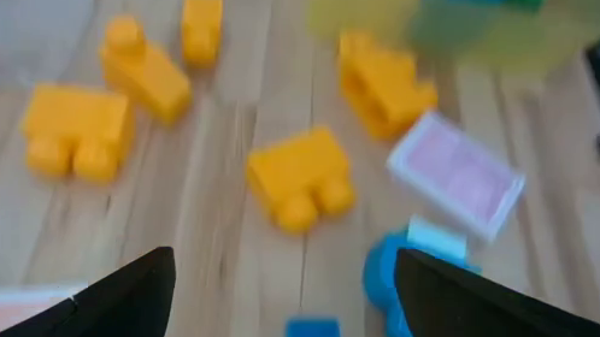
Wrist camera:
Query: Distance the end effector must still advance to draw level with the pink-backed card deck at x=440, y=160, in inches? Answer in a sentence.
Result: The fingertips would draw level with the pink-backed card deck at x=440, y=160 after a forward move of 7 in.
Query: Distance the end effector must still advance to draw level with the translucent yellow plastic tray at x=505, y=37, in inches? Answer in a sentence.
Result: The fingertips would draw level with the translucent yellow plastic tray at x=505, y=37 after a forward move of 10 in.
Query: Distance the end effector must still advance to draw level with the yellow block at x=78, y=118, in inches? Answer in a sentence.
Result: The fingertips would draw level with the yellow block at x=78, y=118 after a forward move of 6 in.
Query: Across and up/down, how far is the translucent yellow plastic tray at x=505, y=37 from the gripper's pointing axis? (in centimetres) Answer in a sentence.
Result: The sideways and vertical offset from the gripper's axis to the translucent yellow plastic tray at x=505, y=37 is 20 cm to the right and 7 cm up.
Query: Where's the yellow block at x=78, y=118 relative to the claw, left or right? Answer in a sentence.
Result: In the photo, the yellow block at x=78, y=118 is found to the left of the gripper.
